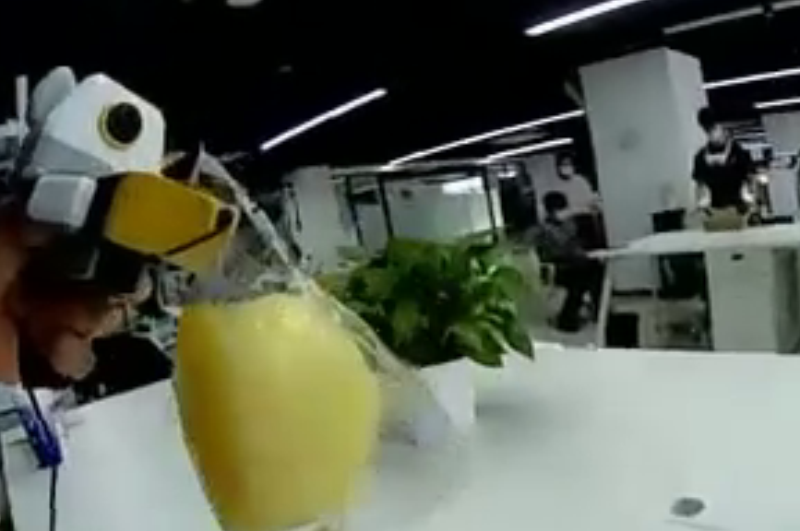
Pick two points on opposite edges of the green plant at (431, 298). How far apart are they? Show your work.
Actual size ≈ 17.8 cm
Endpoints: (431, 241), (431, 363)
Apparent size = 363 - 241 = 122 px
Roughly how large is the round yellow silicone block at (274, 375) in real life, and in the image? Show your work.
Actual size ≈ 6.4 cm
Endpoints: (258, 296), (304, 524)
Apparent size = √((304 - 258)² + (524 - 296)²) = 233 px
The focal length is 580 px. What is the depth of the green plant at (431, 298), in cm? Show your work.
Distance from the camera = focal length · actual size / apparent size = 580 · 17.8 / 122 = 84.6 cm
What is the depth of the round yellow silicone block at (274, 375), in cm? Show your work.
Distance from the camera = focal length · actual size / apparent size = 580 · 6.4 / 233 = 15.9 cm
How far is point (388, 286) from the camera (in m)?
0.837
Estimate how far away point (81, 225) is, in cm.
19.8
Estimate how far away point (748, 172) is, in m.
3.827
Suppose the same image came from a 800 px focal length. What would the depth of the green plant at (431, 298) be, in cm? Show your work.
Distance from the camera = focal length · actual size / apparent size = 800 · 17.8 / 122 = 116.7 cm
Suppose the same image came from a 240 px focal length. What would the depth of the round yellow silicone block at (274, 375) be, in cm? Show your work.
Distance from the camera = focal length · actual size / apparent size = 240 · 6.4 / 233 = 6.6 cm
